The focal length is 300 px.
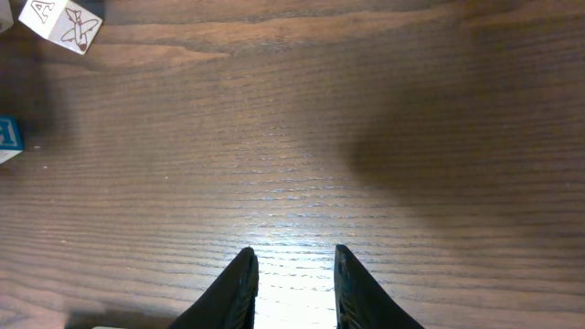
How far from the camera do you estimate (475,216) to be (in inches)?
6.13

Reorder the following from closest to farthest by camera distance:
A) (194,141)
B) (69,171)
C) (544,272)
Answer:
(544,272) → (194,141) → (69,171)

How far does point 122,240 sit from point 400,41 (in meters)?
0.22

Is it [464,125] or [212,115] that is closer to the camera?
[464,125]

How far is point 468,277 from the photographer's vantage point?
0.510ft

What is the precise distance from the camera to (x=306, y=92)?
17.9 centimetres

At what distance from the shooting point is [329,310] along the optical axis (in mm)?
171

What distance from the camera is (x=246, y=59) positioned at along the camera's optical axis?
0.19 metres

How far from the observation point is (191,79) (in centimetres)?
19.8

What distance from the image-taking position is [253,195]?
185 mm

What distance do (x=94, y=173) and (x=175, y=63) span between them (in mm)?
99

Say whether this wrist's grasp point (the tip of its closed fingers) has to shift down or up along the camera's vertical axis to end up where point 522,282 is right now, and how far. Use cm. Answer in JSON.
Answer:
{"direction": "down", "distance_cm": 2.6}

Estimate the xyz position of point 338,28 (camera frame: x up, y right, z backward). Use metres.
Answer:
(0.080, 0.029, -0.176)

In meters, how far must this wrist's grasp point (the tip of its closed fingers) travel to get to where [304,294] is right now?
0.09

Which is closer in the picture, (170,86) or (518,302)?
(518,302)

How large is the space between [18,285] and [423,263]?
0.952 feet

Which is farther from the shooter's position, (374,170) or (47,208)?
(47,208)

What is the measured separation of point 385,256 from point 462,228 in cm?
4.3

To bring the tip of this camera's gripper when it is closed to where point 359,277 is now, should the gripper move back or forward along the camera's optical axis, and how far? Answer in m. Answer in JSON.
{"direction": "back", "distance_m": 0.024}

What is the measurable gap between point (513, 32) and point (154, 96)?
0.22m

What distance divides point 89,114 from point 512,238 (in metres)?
0.28

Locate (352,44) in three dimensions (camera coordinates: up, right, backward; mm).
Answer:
(70, 37, -174)

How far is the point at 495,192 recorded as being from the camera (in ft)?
0.51

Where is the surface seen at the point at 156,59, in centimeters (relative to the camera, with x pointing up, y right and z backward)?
(7.2, -9.2, -20.5)

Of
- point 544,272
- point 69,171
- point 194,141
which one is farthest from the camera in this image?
point 69,171

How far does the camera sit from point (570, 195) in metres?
0.15

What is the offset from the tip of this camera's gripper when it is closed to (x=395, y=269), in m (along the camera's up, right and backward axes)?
(-0.024, 0.059, -0.069)
